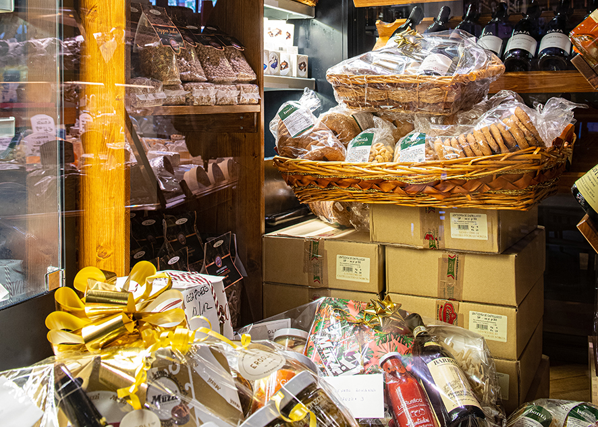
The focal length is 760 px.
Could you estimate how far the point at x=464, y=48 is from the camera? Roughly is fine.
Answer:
1.9 metres
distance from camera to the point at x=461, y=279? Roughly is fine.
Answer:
1.8 metres
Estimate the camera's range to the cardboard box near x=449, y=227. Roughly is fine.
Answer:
1.8 metres
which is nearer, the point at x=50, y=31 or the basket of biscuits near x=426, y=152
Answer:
the point at x=50, y=31
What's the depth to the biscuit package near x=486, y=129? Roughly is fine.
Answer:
1.7 metres
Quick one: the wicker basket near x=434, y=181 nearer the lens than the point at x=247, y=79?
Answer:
yes
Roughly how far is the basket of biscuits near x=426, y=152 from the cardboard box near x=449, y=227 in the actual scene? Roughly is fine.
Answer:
0.2 metres
